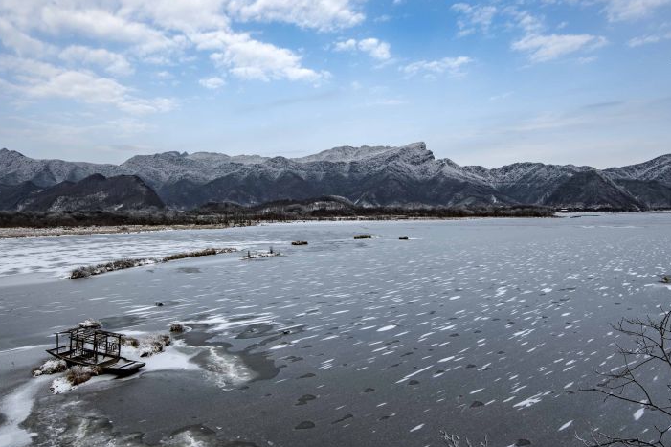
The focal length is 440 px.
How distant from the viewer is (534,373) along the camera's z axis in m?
12.7

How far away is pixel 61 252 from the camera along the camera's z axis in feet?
159

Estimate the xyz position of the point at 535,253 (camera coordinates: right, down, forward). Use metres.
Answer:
(18.96, 2.94, 44.19)

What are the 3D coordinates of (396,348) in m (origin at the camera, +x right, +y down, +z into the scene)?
(1.95, 4.16, 14.72)

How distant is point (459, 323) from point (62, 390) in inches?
547

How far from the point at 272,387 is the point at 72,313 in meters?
13.0

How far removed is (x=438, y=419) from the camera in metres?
9.98

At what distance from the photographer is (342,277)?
2980cm

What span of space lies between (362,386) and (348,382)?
423 mm

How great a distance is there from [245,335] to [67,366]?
5950 millimetres

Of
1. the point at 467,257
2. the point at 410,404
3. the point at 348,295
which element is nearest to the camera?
the point at 410,404

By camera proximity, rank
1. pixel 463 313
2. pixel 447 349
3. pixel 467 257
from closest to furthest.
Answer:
pixel 447 349
pixel 463 313
pixel 467 257

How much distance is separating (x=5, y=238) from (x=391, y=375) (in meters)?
82.8

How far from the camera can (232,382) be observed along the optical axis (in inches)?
466

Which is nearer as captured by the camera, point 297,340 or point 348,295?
point 297,340

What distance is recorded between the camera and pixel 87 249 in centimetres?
5182

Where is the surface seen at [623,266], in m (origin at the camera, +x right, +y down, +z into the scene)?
(20.49, 3.16, 33.67)

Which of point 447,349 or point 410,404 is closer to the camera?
point 410,404

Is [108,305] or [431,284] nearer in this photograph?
[108,305]

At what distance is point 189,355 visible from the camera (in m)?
13.8

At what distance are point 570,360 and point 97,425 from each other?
13002 mm

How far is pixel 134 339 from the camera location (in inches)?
573

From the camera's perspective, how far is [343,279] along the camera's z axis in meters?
29.0
